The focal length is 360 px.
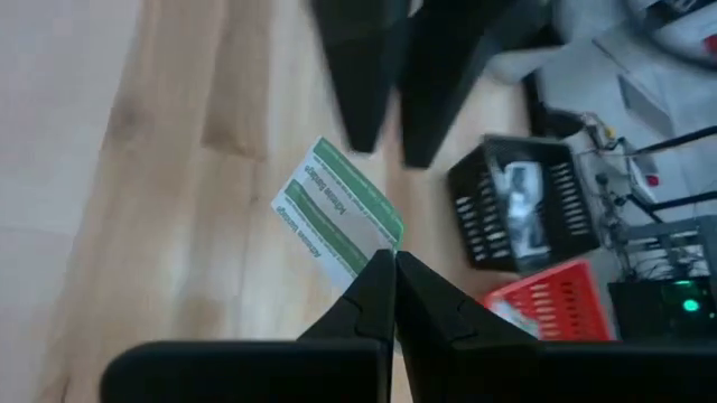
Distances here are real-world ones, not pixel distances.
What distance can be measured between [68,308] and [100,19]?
0.146 meters

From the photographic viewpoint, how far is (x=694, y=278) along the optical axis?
215.5 centimetres

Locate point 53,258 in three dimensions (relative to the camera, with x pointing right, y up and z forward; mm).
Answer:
(-131, -24, 154)

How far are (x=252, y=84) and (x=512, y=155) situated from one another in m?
0.229

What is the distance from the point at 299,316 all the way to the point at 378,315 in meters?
0.157

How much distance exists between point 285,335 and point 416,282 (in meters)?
0.144

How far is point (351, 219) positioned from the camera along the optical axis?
117 mm

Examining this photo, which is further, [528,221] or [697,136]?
[697,136]

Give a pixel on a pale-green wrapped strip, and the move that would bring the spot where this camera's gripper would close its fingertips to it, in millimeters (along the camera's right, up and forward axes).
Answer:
[334, 218], offset (-19, 13, 10)

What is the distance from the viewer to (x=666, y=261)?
249.1 cm

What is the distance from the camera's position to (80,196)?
165mm

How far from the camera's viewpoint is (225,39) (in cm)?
23.0

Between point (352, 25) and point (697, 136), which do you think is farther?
point (697, 136)

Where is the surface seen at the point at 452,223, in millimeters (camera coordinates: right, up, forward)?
(80, -18, 313)

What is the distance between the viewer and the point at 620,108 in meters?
3.267

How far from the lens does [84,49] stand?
182 mm

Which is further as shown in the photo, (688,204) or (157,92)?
(688,204)

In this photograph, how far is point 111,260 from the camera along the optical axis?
0.544ft
